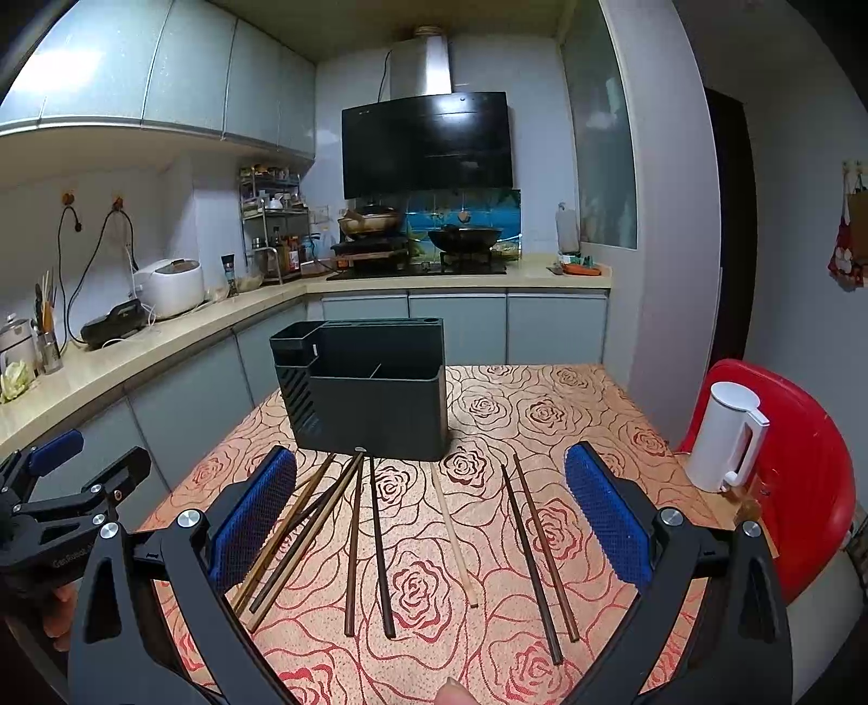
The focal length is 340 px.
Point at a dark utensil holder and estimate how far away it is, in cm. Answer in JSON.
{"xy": [357, 383], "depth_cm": 37.9}
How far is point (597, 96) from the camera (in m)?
0.892
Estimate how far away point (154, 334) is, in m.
0.745
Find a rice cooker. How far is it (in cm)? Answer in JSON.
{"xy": [170, 287], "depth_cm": 89.9}
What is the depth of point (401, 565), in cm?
25.9
